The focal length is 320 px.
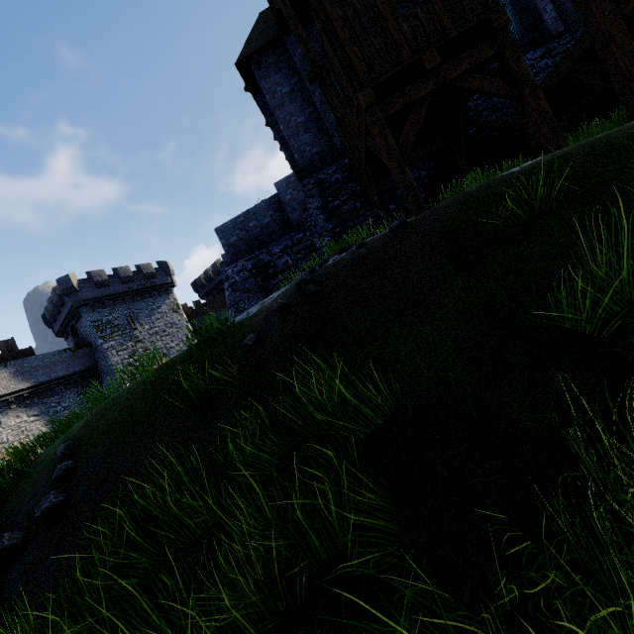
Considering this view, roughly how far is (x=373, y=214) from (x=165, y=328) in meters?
31.7

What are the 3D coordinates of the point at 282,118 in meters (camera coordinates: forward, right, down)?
(14.31, -1.54, -8.97)

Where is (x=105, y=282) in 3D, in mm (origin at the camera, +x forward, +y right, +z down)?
(33250, -22184, -3585)

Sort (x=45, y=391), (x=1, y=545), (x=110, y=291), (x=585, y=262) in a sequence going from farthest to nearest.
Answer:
(x=110, y=291) → (x=45, y=391) → (x=1, y=545) → (x=585, y=262)

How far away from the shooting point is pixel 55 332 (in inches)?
1474

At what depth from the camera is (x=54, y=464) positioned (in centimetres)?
443

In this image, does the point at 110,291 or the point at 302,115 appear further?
the point at 110,291

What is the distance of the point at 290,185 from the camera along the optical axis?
13328mm

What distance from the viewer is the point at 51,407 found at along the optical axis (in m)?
28.2

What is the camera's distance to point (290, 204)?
1338 cm

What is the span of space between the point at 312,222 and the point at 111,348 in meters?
29.2

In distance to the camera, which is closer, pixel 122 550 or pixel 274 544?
pixel 274 544

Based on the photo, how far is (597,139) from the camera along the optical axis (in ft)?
11.7

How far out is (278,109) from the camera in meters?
14.3

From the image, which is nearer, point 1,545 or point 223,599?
point 223,599

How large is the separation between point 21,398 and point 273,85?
31421mm

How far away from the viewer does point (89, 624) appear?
207 centimetres

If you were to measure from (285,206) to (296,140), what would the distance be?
11.2 feet

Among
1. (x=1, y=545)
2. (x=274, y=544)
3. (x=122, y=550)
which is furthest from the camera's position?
(x=1, y=545)

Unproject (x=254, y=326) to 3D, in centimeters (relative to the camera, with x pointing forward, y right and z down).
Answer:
(491, -97, 15)

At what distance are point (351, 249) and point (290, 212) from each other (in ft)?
29.6

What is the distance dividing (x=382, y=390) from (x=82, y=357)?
37.7 metres

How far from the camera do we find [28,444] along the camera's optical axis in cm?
548
